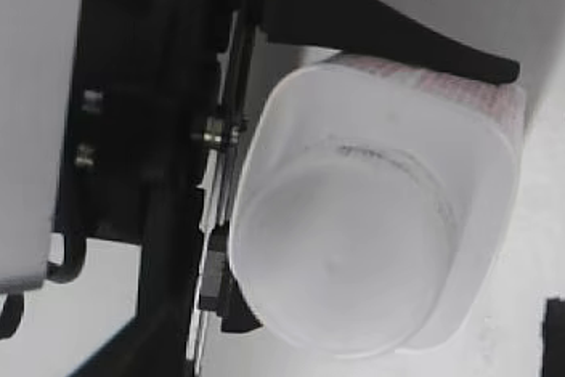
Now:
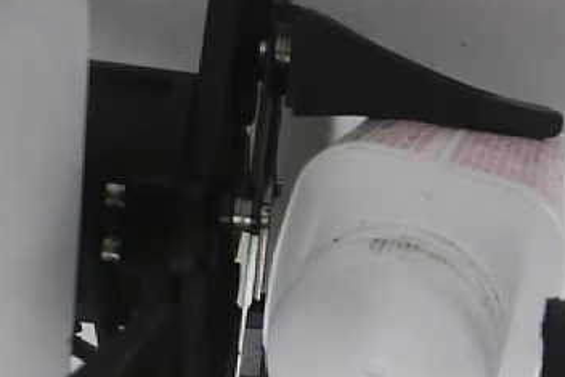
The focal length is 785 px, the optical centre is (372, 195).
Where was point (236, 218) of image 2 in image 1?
[207, 136]
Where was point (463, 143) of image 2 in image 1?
[425, 76]
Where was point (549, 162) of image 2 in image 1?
[505, 104]
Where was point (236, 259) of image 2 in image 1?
[202, 184]
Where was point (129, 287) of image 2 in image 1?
[100, 196]
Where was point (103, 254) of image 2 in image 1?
[77, 159]
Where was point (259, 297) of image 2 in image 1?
[222, 222]
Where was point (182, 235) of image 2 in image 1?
[155, 145]
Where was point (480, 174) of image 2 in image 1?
[442, 100]
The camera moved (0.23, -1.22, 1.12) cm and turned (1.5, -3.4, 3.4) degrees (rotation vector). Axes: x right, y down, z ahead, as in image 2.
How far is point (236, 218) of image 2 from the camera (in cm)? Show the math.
In image 1: (207, 136)
Lens distortion: small
Corrected for the turn = (207, 136) rotated by (-1.5, 3.4, -3.4) degrees = (253, 166)
Shift in y = 166 - 218 = -52 px
Pixels from centre = 166 - 195 = -29 px
Depth = (focal length * move down - pixels from centre * move ahead) / shift = (785 * (-1.22) - (-29) * 1.12) / (-52) = (-957.7 - (-32.48)) / (-52) = -925.22 / (-52) = 17.8 cm
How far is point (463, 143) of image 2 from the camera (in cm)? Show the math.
In image 1: (425, 76)
Lens distortion: small
Corrected for the turn = (425, 76) rotated by (-1.5, 3.4, -3.4) degrees = (465, 92)
Shift in y = 92 - 143 = -51 px
Pixels from centre = 92 - 195 = -103 px
Depth = (focal length * move down - pixels from centre * move ahead) / shift = (785 * (-1.22) - (-103) * 1.12) / (-51) = (-957.7 - (-115.36)) / (-51) = -842.34 / (-51) = 16.5 cm
